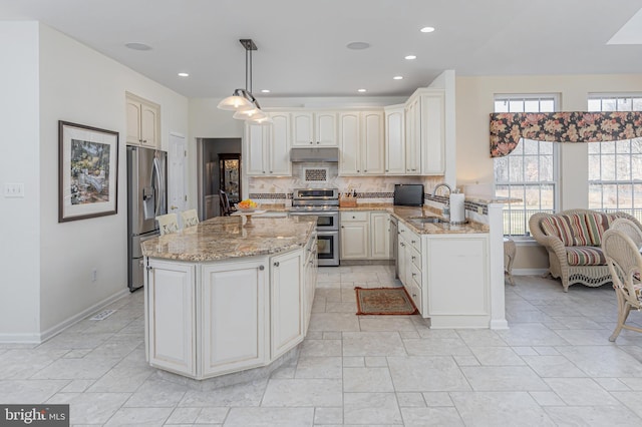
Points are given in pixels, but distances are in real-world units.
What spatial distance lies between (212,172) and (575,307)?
7159 mm

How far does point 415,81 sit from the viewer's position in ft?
18.0

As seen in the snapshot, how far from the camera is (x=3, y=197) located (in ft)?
10.7

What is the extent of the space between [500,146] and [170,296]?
466 cm

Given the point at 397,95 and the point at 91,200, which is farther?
the point at 397,95

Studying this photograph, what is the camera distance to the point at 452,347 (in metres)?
3.04

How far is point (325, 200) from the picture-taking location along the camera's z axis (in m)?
6.26

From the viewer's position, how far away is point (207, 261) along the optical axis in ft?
7.52

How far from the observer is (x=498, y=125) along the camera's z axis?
5.33 metres

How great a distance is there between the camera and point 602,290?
467cm

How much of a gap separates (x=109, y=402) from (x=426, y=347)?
2166 millimetres

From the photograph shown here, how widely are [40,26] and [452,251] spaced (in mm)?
3944

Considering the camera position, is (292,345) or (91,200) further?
(91,200)

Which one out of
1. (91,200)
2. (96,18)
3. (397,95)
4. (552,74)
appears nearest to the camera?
(96,18)

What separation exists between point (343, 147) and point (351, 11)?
3.09 meters

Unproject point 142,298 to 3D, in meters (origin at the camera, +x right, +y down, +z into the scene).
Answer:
(-1.99, 0.95, 4.44)

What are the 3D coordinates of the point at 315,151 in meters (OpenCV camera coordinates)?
(-0.09, -0.95, 6.14)

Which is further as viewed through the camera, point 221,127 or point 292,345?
point 221,127

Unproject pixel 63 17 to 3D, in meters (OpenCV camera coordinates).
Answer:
(-2.11, -1.61, 3.26)

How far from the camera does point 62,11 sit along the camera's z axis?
3.15 meters

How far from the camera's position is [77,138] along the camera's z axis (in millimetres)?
3709

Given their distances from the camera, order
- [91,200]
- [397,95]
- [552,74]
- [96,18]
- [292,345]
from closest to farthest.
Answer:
[292,345], [96,18], [91,200], [552,74], [397,95]

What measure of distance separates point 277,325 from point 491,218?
80.0 inches
